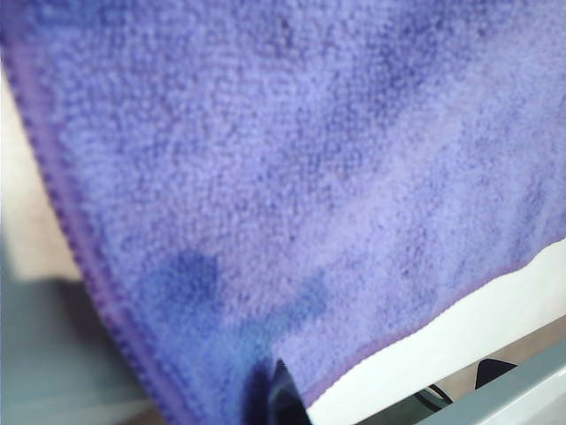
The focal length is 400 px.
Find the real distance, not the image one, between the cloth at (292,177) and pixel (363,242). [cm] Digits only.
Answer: 3.4
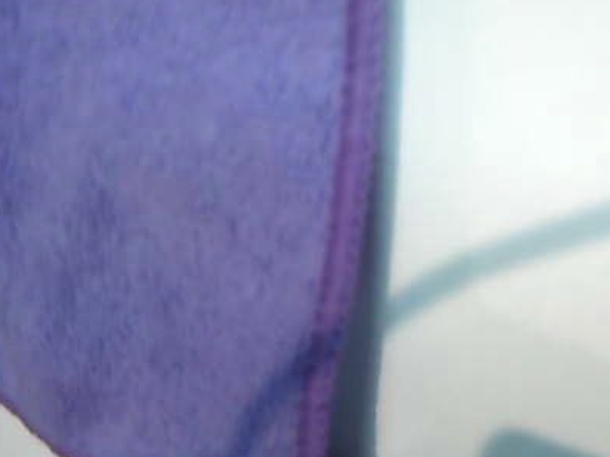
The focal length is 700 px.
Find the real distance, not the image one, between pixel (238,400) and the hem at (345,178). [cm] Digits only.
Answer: 4.4
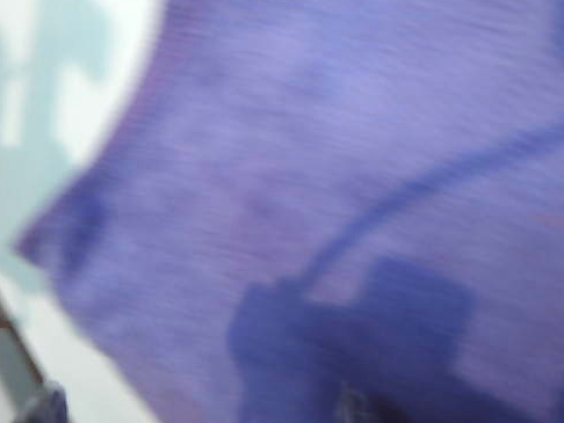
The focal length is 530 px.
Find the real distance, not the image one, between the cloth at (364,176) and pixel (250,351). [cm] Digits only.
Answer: 5.7
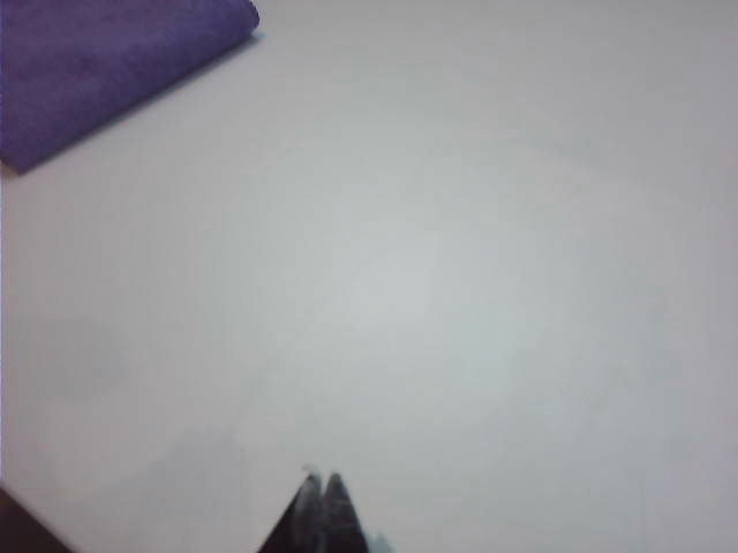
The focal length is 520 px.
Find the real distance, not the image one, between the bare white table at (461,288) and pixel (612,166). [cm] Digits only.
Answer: 9.9
